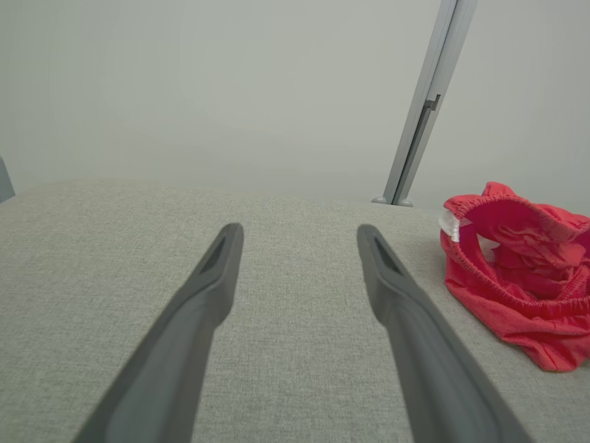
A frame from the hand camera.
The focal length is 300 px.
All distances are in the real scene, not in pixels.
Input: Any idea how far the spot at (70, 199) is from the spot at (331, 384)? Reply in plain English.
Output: 38.5 centimeters
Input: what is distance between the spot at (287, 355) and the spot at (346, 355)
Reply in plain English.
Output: I'd say 4.4 centimeters.
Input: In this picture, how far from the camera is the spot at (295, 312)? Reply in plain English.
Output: About 25.3 centimeters.
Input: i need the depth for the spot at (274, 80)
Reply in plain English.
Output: 63.2 centimeters.
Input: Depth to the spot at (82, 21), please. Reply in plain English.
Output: I'd estimate 58.6 centimeters.
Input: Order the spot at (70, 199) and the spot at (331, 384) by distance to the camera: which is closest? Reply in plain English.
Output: The spot at (331, 384) is the nearer one.
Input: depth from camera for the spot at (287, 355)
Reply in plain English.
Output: 22.0 centimeters or so.
